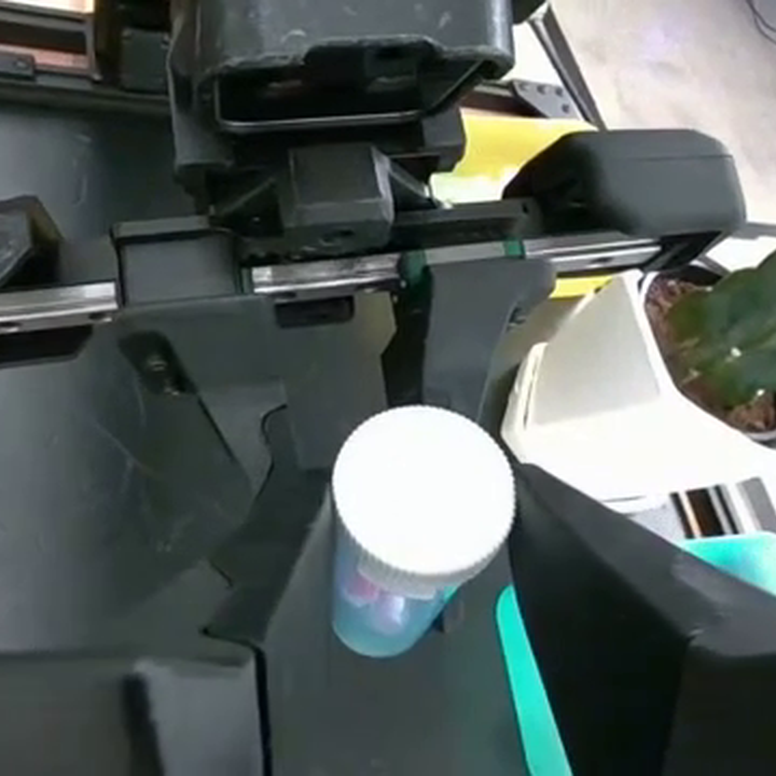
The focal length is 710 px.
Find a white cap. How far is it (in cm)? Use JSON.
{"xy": [421, 470], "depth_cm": 10.1}
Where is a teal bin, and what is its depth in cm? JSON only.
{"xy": [751, 557], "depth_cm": 42.1}
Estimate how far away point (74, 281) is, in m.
0.138
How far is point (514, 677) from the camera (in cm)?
38.3
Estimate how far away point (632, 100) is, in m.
2.159
